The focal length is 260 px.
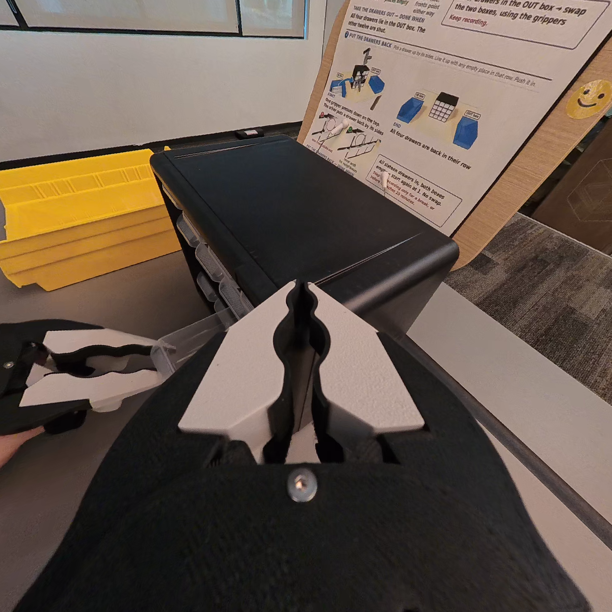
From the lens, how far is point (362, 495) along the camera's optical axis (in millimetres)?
49

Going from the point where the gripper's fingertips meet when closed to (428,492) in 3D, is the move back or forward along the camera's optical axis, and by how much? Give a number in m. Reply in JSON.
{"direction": "back", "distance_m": 0.104}

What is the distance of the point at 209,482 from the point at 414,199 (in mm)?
338

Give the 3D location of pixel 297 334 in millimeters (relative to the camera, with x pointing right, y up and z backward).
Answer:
(-5, -16, -144)

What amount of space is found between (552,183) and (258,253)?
3115 millimetres

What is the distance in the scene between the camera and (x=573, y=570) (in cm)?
24.6

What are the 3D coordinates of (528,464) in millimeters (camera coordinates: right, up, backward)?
(261, -186, -301)

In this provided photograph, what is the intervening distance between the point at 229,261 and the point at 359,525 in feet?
0.521

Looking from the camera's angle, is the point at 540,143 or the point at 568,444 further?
the point at 568,444

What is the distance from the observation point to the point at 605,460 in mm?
310

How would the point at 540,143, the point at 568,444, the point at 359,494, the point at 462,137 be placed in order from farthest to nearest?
the point at 568,444 → the point at 462,137 → the point at 540,143 → the point at 359,494

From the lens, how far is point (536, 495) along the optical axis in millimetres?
282

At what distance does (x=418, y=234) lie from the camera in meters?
0.205

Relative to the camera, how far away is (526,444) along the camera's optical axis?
1.031ft

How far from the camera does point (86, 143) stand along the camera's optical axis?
2147mm

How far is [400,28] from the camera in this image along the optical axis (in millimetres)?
286

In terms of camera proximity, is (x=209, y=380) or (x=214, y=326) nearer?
(x=209, y=380)

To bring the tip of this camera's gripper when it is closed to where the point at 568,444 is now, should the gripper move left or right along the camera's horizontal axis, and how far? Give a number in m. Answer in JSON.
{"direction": "right", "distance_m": 0.328}

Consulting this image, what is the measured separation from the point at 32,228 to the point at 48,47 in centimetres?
240.4

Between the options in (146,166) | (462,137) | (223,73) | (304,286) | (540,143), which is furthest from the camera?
(223,73)

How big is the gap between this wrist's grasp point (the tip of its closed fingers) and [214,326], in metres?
0.166

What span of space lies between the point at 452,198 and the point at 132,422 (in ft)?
1.082

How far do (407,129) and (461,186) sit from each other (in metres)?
0.096

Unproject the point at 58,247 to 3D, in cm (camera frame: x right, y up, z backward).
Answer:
(-34.9, 8.3, -36.3)

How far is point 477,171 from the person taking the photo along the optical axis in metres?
0.260

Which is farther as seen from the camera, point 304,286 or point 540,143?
point 540,143

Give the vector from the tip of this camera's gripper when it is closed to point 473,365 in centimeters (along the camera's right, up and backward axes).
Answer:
(24.9, -10.0, -22.6)
